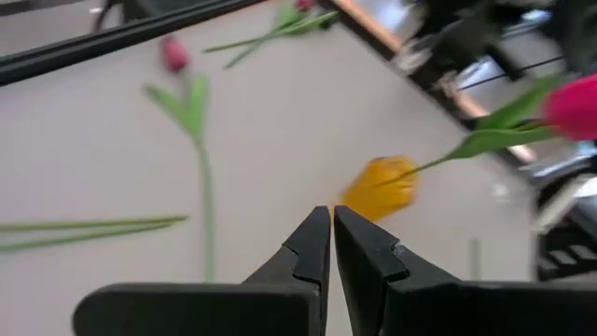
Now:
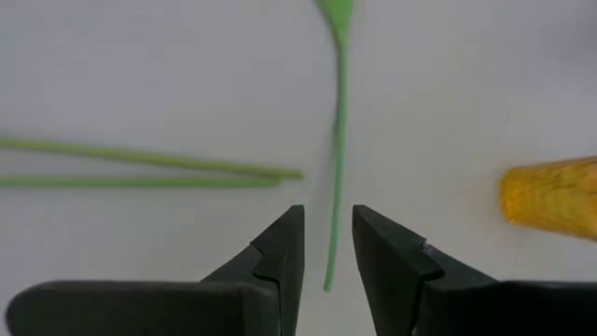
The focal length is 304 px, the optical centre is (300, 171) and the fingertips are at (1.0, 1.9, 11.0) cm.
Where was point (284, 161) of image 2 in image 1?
[172, 211]
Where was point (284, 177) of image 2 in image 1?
[174, 220]
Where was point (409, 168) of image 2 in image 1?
[266, 201]
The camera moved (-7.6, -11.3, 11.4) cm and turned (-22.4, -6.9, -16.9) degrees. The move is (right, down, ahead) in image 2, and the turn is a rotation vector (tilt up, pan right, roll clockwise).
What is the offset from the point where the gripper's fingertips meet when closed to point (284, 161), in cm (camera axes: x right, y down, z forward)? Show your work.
Same point in image 1: (172, 211)
Lens distortion: small
Without the rotation = (172, 211) rotated by (22.4, 6.9, 16.9) degrees = (220, 58)
Disparity in y = 58 − 161 = -103 px
Pixels from centre = 58 − 171 = -113 px
Depth = (focal length × move down − pixels from centre × move ahead) / disparity = (304 × (-11.3) − (-113) × 11.4) / (-103) = (-3435.2 − (-1288.2)) / (-103) = -2147 / (-103) = 20.8 cm
Right of the camera = (x − centre x) × depth / focal length = (284 − 300) × 20.8 / 304 = -1.1 cm
Down from the camera = (y − centre y) × depth / focal length = (161 − 171) × 20.8 / 304 = -0.7 cm
From the fingertips = (right, down, depth) − fingertips = (-1.1, -0.7, 20.8) − (1.0, 1.9, 11.0) = (-2.1, -2.6, 9.8) cm
Between the fingers? no
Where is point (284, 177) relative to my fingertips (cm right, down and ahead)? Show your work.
Same point in image 1: (174, 220)
Lens distortion: small
Without the rotation = (174, 220) rotated by (22.4, 6.9, 16.9) degrees = (220, 68)
Disparity in y = 68 − 177 = -109 px
Pixels from centre = 68 − 171 = -103 px
Depth = (focal length × move down − pixels from centre × move ahead) / disparity = (304 × (-11.3) − (-103) × 11.4) / (-109) = (-3435.2 − (-1174.2)) / (-109) = -2261 / (-109) = 20.7 cm
Right of the camera = (x − centre x) × depth / focal length = (284 − 300) × 20.7 / 304 = -1.1 cm
Down from the camera = (y − centre y) × depth / focal length = (177 − 171) × 20.7 / 304 = 0.4 cm
From the fingertips = (right, down, depth) − fingertips = (-1.1, 0.4, 20.7) − (1.0, 1.9, 11.0) = (-2.1, -1.5, 9.7) cm
Between the fingers? no
